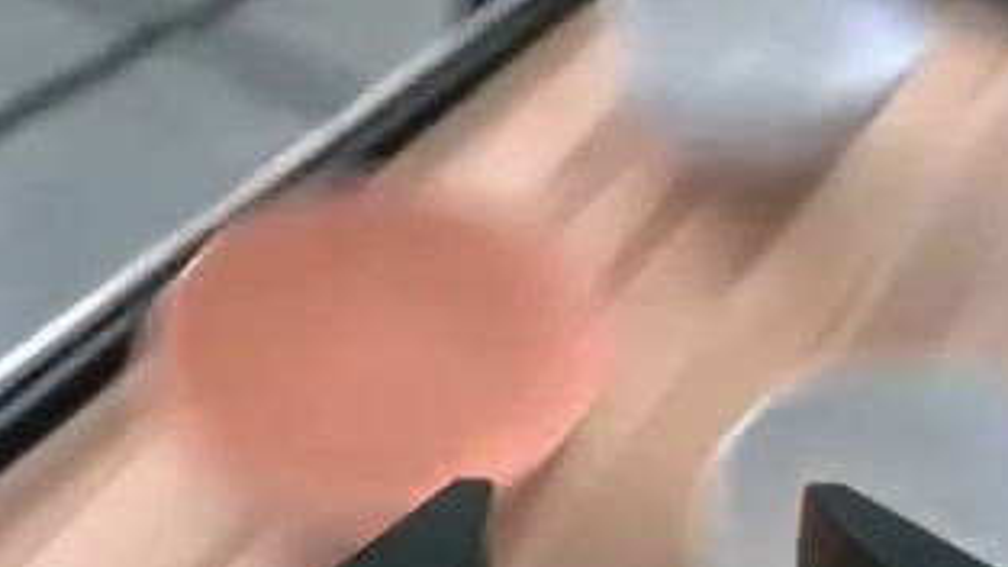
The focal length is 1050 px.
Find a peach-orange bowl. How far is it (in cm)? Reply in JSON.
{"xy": [381, 343], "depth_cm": 42.1}
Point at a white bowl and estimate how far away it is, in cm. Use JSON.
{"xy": [768, 4], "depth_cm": 55.9}
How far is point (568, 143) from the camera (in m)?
0.551
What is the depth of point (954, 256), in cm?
51.5
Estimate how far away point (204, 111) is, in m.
1.933
